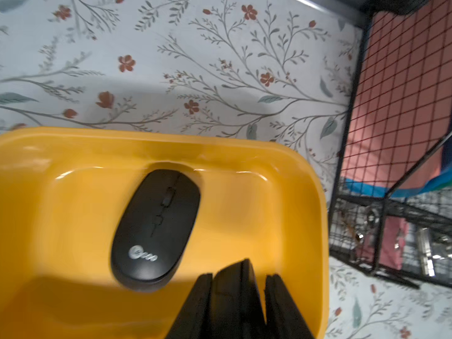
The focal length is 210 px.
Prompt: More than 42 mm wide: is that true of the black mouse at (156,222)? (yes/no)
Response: Yes

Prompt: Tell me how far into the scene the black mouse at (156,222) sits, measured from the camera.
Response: 17.2 cm

